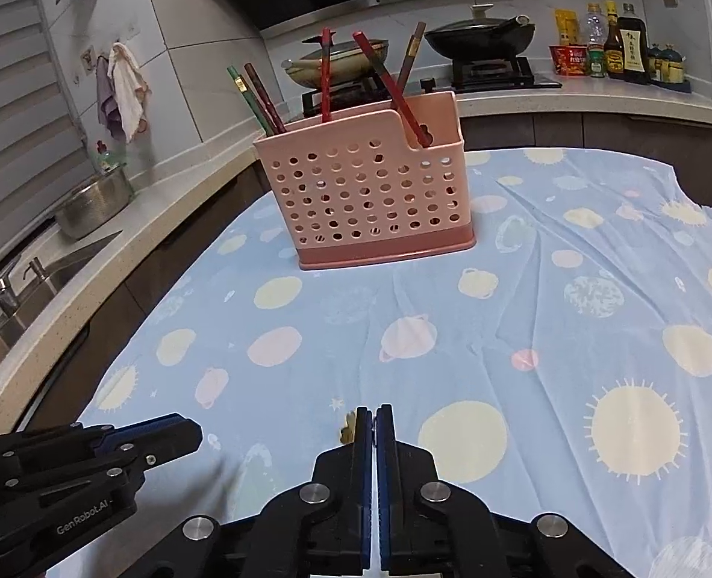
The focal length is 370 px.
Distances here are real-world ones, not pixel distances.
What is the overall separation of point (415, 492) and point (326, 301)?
0.869 ft

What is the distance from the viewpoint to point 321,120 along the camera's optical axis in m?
0.348

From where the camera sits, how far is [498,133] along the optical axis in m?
0.741

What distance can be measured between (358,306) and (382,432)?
213 millimetres

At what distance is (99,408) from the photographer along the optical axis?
30.3 cm

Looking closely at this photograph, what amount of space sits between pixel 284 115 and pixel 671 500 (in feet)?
4.886

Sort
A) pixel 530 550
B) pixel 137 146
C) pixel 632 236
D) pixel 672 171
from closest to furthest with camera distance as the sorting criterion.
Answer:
pixel 530 550 < pixel 632 236 < pixel 672 171 < pixel 137 146

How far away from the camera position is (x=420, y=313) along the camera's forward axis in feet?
0.950

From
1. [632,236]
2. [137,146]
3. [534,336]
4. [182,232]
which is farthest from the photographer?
[137,146]

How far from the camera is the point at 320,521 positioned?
0.231 feet

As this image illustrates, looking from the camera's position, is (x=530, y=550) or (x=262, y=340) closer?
(x=530, y=550)

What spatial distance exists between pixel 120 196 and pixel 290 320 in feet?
2.759

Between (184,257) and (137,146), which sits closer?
(184,257)

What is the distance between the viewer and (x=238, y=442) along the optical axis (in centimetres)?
23.3

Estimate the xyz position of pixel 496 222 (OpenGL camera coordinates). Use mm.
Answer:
(147, 73, -373)

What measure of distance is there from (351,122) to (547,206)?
9.43 inches

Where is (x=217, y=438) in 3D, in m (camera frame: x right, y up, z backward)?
(-0.101, -0.105, -0.239)

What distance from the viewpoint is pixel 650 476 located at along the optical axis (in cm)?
13.4

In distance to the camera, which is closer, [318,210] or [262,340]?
[262,340]

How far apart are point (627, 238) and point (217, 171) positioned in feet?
2.490

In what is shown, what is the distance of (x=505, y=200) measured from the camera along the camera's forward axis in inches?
15.99

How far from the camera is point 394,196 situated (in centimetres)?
32.8

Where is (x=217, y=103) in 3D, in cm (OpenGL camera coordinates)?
(-41.2, 55.5, -95.7)
